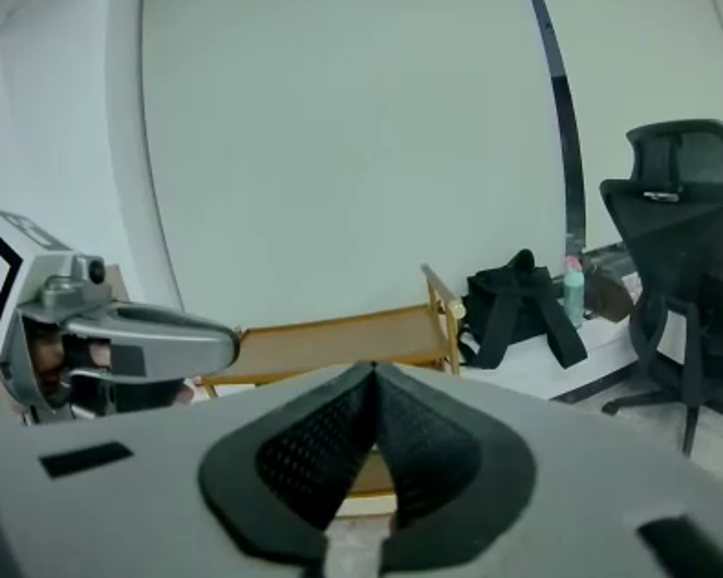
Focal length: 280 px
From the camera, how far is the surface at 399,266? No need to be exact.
1.07 m.
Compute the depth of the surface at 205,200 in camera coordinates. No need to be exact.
0.99 m.
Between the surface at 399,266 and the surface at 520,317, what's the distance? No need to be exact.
0.50 m.
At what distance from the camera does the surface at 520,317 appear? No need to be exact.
0.94 m.
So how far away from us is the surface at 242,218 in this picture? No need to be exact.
1.01 m.
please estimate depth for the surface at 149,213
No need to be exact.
0.96 m.
